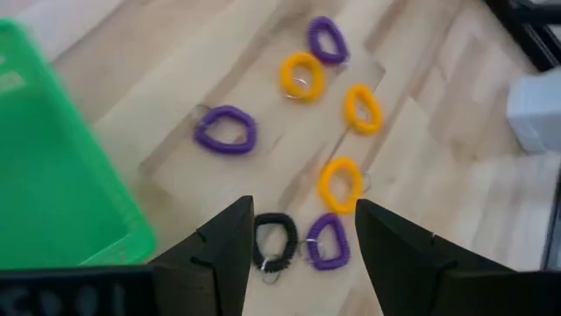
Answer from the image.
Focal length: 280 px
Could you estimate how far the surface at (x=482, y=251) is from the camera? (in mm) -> About 370 millimetres
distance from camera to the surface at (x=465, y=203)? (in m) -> About 0.373 metres
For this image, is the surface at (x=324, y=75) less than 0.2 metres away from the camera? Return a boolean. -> False
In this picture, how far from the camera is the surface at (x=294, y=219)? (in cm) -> About 26.5 centimetres
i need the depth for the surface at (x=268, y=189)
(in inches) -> About 10.2 inches
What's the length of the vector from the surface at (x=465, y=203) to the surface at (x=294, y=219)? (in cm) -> About 25.6 centimetres
